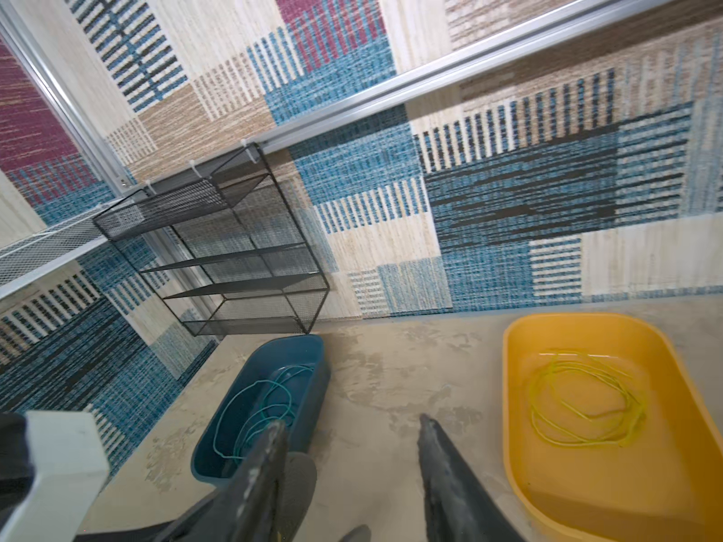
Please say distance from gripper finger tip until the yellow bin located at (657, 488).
I'd put it at 0.38m.

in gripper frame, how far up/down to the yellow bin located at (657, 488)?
Move the gripper 0.22m down.

